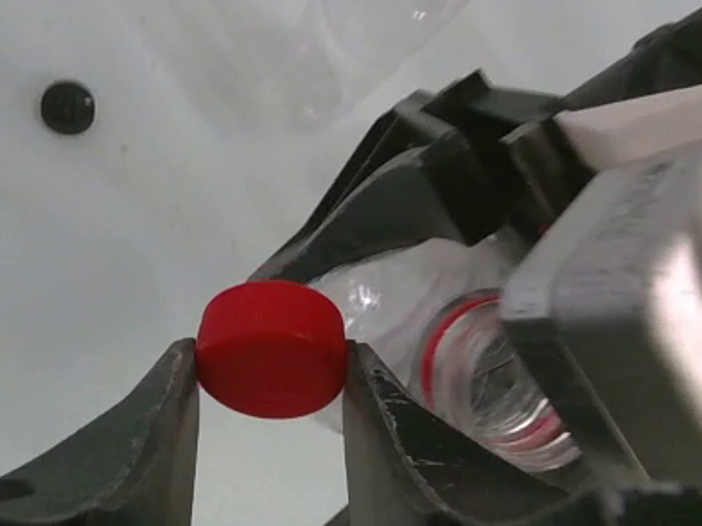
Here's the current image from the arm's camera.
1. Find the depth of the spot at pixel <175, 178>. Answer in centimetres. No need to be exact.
Its depth is about 41 centimetres.
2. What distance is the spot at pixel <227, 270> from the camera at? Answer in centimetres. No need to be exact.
Somewhere near 41 centimetres.
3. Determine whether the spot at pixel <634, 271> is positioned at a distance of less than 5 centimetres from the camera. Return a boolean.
False
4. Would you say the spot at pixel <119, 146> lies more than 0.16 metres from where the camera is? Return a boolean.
True
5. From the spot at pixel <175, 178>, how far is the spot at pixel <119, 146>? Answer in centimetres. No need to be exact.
Best guess: 4 centimetres.
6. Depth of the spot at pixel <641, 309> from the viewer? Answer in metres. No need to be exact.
Estimated at 0.09 metres.
